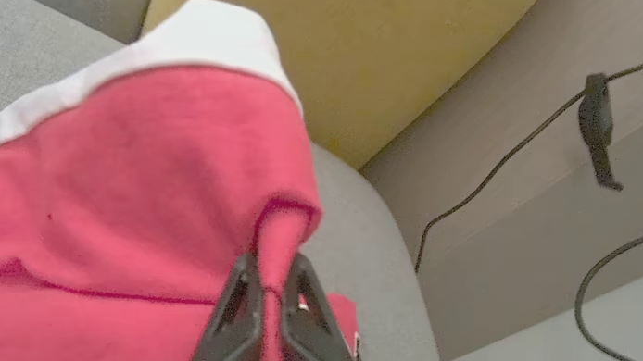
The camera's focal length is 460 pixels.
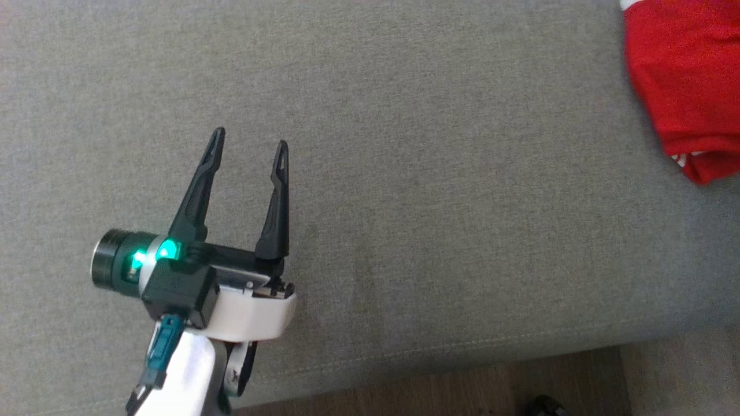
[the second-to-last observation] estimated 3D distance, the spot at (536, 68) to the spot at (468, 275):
216 millimeters
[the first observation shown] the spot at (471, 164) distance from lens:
460 millimeters
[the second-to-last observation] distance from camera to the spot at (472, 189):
452 millimeters
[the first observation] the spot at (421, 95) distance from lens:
538 millimeters
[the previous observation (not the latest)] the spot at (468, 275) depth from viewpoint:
508 millimeters
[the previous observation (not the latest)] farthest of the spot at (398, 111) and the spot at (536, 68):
the spot at (398, 111)
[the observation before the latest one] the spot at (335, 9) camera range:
445 millimeters
